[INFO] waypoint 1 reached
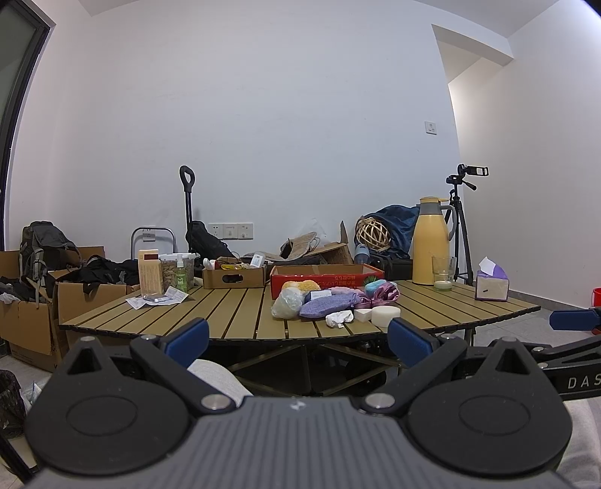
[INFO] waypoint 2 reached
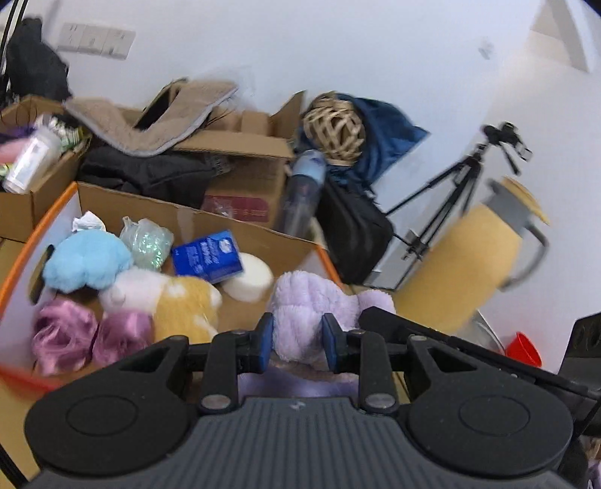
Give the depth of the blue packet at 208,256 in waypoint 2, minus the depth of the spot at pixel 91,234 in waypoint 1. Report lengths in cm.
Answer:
-116.0 cm
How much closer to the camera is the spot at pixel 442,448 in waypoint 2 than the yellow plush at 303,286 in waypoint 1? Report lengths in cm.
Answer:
69.3 cm
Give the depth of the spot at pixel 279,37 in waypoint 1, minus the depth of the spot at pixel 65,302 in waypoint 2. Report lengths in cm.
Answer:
135.6 cm
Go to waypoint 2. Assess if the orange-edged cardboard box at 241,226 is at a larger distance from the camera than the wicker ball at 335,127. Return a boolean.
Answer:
false
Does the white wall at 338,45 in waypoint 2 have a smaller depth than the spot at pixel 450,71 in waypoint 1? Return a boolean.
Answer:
true
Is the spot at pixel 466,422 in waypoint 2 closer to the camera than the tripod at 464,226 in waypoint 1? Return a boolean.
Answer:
true
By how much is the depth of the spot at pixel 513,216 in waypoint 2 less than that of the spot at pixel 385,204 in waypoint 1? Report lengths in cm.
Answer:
128.6 cm
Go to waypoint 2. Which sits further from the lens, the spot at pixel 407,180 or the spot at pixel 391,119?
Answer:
the spot at pixel 407,180
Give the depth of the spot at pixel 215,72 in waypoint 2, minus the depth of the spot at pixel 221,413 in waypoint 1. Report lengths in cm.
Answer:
60.3 cm
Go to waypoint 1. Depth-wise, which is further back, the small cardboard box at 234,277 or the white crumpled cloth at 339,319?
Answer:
the small cardboard box
